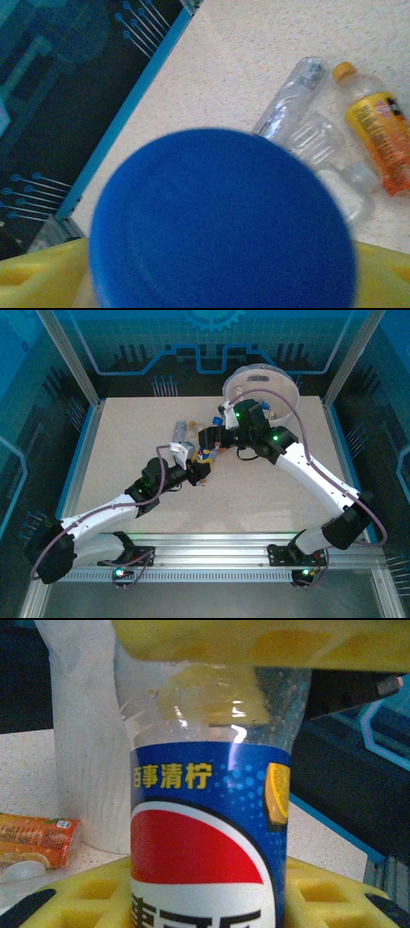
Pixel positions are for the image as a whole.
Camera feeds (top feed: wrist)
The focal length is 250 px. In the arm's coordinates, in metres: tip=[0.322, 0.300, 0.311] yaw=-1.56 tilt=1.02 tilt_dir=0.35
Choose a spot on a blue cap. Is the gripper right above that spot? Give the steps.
Blue cap: at (221, 224)
Spot straight below the gripper: (209, 249)
Offset right in the image ≈ 0.021 m
Offset up in the image ≈ 0.001 m
Image right, in the arm's axes = (cos(yaw), sin(yaw)) = (cos(-1.56), sin(-1.56)) = (0.011, -1.000)
Image up, in the arm's axes = (-sin(yaw), cos(yaw)) = (1.000, 0.011)
Move = offset right × image right + offset up × image up = 0.021 × (0.011, -1.000) + 0.001 × (1.000, 0.011) = (0.001, -0.021) m
Goal = tip + move = (0.322, 0.300) + (0.001, -0.021) = (0.323, 0.279) m
Length of the move = √(0.001² + (-0.021)²) = 0.021 m
Lined up (within 0.02 m)? 0.021 ≥ 0.02, so no
